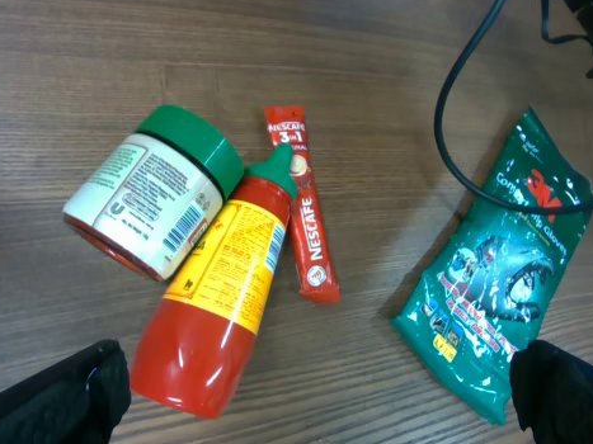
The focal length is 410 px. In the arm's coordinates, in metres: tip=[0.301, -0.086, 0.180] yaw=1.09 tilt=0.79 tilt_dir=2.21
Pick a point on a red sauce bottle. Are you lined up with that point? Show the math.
Red sauce bottle: pixel (193, 350)
Spot straight below the gripper: (219, 335)
Offset right in the image ≈ -0.012 m
Offset up in the image ≈ -0.007 m
Image right, in the arm's axes = (cos(yaw), sin(yaw)) = (cos(1.09), sin(1.09)) = (0.462, 0.887)
Image up, in the arm's axes = (-sin(yaw), cos(yaw)) = (-0.887, 0.462)
Move = offset right * image right + offset up * image up = -0.012 * (0.462, 0.887) + (-0.007) * (-0.887, 0.462) = (0.001, -0.014) m
New position = tip + move = (0.301, -0.086) + (0.001, -0.014) = (0.302, -0.100) m
Distance to move = sqrt(0.001^2 + (-0.014)^2) = 0.014 m
Lined up (within 0.02 m)? 0.014 < 0.02, so yes
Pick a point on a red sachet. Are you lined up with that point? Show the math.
Red sachet: pixel (283, 116)
Spot straight below the gripper: (219, 335)
Offset right in the image ≈ 0.046 m
Offset up in the image ≈ 0.159 m
Image right, in the arm's axes = (cos(yaw), sin(yaw)) = (cos(1.09), sin(1.09)) = (0.462, 0.887)
Image up, in the arm's axes = (-sin(yaw), cos(yaw)) = (-0.887, 0.462)
Move = offset right * image right + offset up * image up = 0.046 * (0.462, 0.887) + 0.159 * (-0.887, 0.462) = (-0.120, 0.114) m
New position = tip + move = (0.301, -0.086) + (-0.120, 0.114) = (0.181, 0.028) m
Distance to move = sqrt((-0.120)^2 + 0.114^2) = 0.166 m
Lined up (within 0.02 m)? 0.166 >= 0.02, so no
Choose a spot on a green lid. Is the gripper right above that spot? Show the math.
Green lid: pixel (170, 122)
Spot straight below the gripper: (219, 335)
Offset right in the image ≈ -0.035 m
Offset up in the image ≈ 0.113 m
Image right, in the arm's axes = (cos(yaw), sin(yaw)) = (cos(1.09), sin(1.09)) = (0.462, 0.887)
Image up, in the arm's axes = (-sin(yaw), cos(yaw)) = (-0.887, 0.462)
Move = offset right * image right + offset up * image up = -0.035 * (0.462, 0.887) + 0.113 * (-0.887, 0.462) = (-0.116, 0.021) m
New position = tip + move = (0.301, -0.086) + (-0.116, 0.021) = (0.185, -0.065) m
Distance to move = sqrt((-0.116)^2 + 0.021^2) = 0.118 m
Lined up (within 0.02 m)? 0.118 >= 0.02, so no
